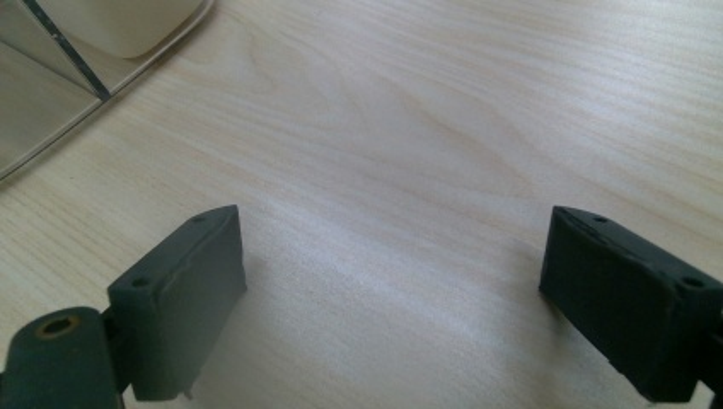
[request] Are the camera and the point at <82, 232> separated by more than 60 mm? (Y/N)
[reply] Y
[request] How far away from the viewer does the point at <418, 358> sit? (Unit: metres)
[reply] The point at <418, 358> sits 0.110 m from the camera.
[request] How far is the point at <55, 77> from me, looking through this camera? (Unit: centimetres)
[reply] The estimated depth of the point at <55, 77> from the camera is 18.3 cm.
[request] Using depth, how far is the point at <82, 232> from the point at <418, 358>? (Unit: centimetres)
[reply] The distance from the point at <82, 232> to the point at <418, 358> is 13.1 cm.
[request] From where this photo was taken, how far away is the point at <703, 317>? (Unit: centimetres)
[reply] The point at <703, 317> is at a depth of 6.1 cm.
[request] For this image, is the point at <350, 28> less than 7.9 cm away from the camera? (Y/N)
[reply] N
